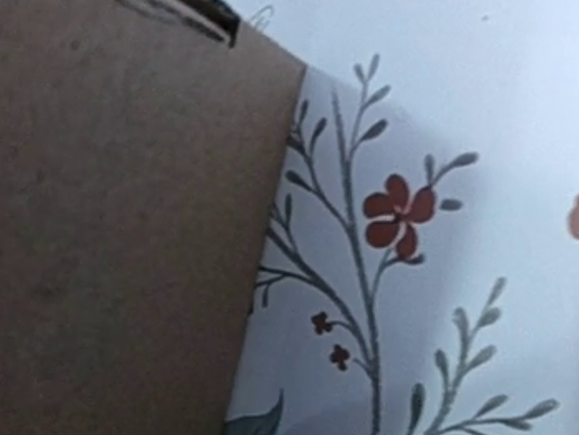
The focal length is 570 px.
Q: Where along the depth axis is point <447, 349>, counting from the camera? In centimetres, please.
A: Approx. 7.9 centimetres.
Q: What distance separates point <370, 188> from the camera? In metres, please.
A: Approx. 0.090 metres.
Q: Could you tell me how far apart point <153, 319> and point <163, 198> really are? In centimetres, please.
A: Approx. 1.8 centimetres.
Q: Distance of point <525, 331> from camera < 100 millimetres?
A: Yes.
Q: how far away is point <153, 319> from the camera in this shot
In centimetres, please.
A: Approx. 7.9 centimetres.
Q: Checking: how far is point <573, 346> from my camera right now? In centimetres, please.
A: Approx. 6.7 centimetres.
